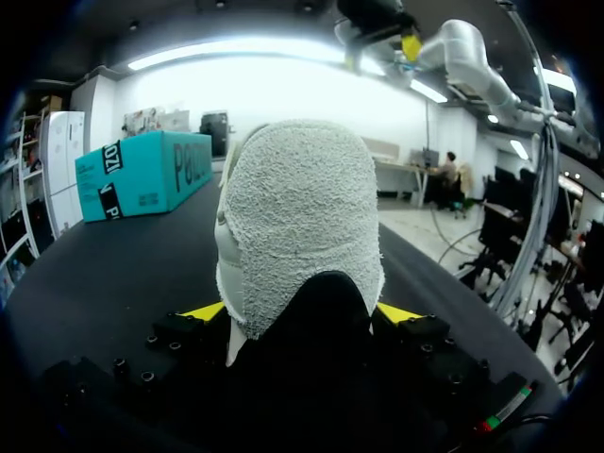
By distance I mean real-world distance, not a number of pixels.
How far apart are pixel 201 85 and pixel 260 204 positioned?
336.0 centimetres

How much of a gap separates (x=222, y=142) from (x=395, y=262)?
272.8 centimetres

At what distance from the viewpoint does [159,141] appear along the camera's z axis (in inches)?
10.10

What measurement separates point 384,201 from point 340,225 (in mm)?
3703

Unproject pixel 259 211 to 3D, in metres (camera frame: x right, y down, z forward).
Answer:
(-0.014, -0.006, 0.062)

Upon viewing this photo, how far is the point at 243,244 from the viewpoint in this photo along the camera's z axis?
0.063 metres

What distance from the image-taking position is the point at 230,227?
0.063m

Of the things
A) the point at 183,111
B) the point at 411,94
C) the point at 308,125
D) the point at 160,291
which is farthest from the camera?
the point at 411,94

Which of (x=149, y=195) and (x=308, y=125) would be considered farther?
(x=149, y=195)

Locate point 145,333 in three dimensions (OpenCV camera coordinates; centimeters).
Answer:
(-11.2, 7.3, 9.5)

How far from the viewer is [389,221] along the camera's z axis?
2.518 metres

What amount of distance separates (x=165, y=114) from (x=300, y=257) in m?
3.330

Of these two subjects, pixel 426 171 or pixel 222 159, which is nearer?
pixel 222 159

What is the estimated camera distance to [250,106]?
8.125 ft

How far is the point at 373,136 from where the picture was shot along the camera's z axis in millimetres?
3184

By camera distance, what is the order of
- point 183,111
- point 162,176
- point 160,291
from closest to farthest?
point 160,291 → point 162,176 → point 183,111

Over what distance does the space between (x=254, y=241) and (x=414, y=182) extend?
436.2 centimetres

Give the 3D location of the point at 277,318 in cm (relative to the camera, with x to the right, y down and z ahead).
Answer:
(-0.9, 3.2, 6.7)

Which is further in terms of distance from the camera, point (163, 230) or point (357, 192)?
point (163, 230)

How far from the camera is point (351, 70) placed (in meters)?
2.586

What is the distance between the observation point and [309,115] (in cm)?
276.9

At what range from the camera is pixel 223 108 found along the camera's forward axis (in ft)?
7.756

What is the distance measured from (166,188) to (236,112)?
2.825 m
